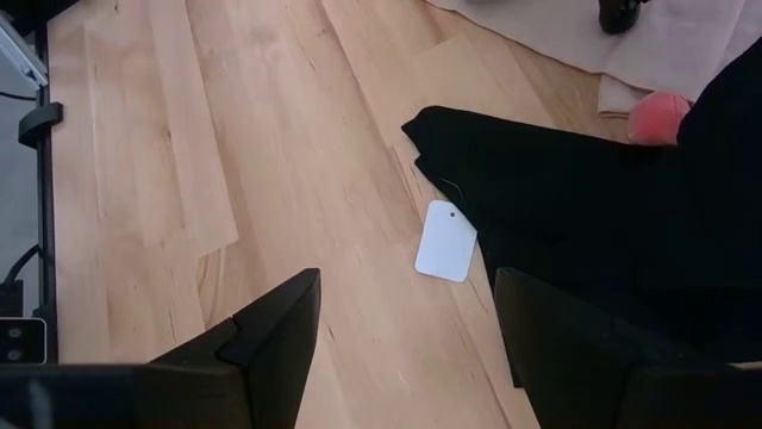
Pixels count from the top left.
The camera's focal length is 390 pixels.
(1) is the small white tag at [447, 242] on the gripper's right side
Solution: yes
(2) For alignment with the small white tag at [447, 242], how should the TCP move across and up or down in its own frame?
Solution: right: 36 millimeters; down: 52 millimeters
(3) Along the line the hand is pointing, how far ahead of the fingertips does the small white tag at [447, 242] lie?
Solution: 145 millimeters
